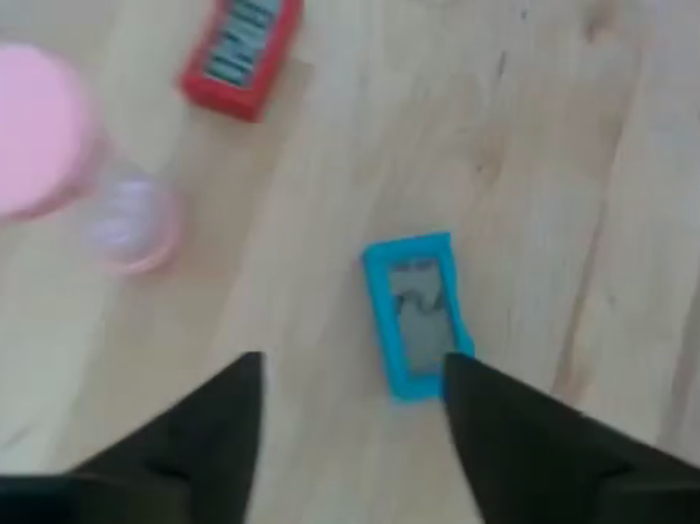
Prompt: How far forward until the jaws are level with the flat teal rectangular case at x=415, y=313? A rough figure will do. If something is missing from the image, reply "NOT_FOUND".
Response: Close to 94 mm.

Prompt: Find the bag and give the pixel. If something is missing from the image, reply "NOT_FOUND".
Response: NOT_FOUND

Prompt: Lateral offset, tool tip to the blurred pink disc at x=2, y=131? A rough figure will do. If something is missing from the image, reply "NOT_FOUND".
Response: It comes to 81 mm left.

